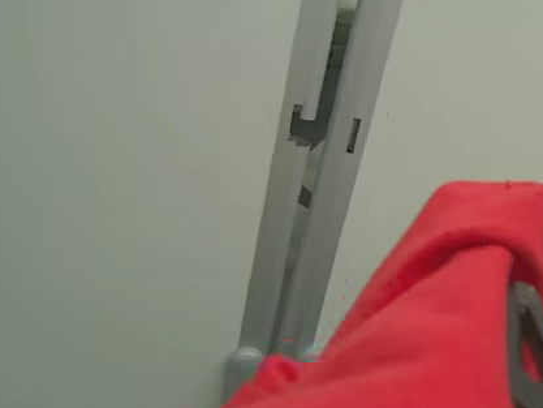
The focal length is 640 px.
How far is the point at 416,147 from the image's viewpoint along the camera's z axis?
0.642m

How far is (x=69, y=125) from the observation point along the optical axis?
59.5 cm

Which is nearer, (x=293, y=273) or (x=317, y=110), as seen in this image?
(x=317, y=110)

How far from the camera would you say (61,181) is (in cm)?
61.2

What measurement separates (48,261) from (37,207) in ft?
0.170

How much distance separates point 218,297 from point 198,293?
0.019 metres

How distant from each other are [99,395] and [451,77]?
475 mm

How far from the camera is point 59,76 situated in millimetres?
579

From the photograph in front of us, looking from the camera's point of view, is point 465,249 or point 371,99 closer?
point 465,249

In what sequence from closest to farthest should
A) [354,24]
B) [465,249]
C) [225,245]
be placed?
[465,249], [354,24], [225,245]

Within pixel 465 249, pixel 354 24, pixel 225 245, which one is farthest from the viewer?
pixel 225 245

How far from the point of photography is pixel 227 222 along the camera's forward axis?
65.1 cm

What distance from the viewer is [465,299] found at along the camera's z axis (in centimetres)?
8.6

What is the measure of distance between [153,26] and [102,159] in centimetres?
12.2

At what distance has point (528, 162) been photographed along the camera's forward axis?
0.664 meters

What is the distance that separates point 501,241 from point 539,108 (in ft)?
1.988

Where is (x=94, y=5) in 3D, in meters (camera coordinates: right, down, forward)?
(-0.130, -0.152, 0.561)

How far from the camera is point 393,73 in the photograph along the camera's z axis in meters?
0.612

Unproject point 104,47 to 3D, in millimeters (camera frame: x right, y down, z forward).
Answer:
(-126, -123, 574)

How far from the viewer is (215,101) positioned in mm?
605

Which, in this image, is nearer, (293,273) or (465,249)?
(465,249)

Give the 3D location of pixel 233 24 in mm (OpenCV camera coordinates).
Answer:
(-28, -151, 581)

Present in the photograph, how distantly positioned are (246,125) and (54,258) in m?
0.206
